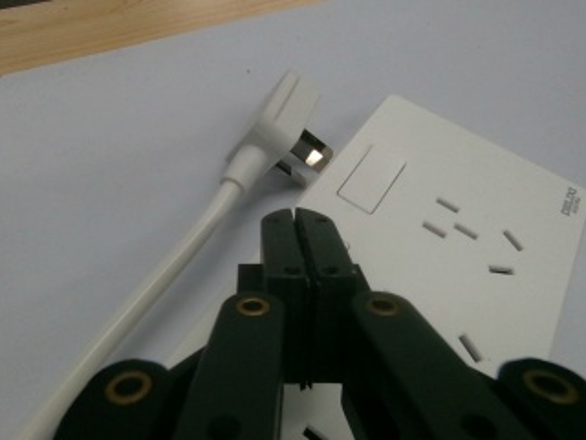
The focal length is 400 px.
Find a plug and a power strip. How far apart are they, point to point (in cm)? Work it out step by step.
Plug: at (277, 138), depth ~ 14.1 cm
Power strip: at (458, 219), depth ~ 13.4 cm
Gap in the image plane ~ 6.7 cm
Depth gap = 14.1 - 13.4 = 0.7 cm
Total distance = sqrt(gap in the image plane**2 + depth gap**2) = sqrt(6.7**2 + 0.7**2) = 6.7 cm
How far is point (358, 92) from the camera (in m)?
0.204
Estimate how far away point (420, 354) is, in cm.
6.0
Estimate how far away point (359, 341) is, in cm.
6.8
